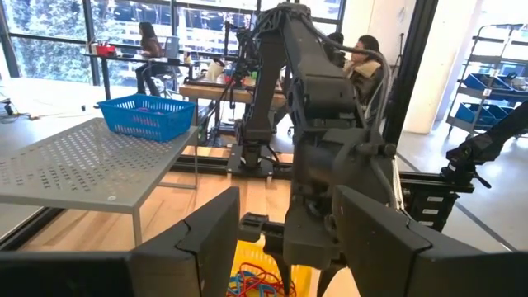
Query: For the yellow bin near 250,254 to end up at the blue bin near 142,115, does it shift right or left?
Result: Left.
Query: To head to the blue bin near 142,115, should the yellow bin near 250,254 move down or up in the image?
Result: Up.
